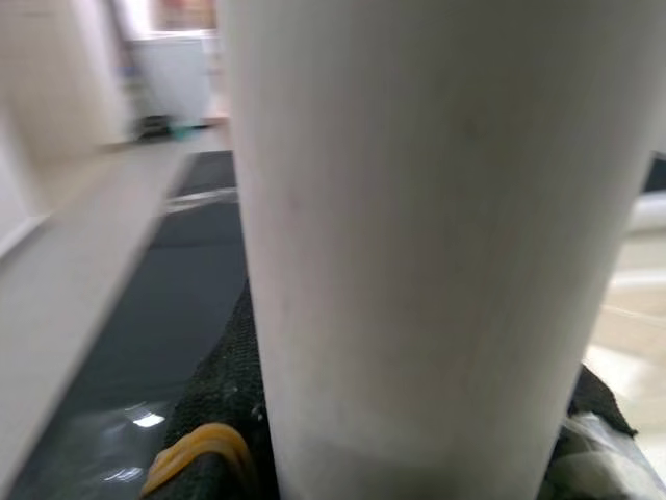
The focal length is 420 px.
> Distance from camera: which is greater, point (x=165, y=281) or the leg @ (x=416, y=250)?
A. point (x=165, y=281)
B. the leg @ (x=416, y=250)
A. point (x=165, y=281)
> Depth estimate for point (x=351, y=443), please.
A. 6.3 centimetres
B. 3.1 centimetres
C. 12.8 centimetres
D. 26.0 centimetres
A. 6.3 centimetres
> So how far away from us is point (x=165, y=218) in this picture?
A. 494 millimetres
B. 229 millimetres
A. 494 millimetres
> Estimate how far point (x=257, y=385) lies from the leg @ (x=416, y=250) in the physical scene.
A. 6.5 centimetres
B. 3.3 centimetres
B. 3.3 centimetres
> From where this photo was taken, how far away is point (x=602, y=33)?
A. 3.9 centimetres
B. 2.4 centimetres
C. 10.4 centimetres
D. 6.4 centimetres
A. 3.9 centimetres
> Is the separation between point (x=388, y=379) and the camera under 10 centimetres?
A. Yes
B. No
A. Yes
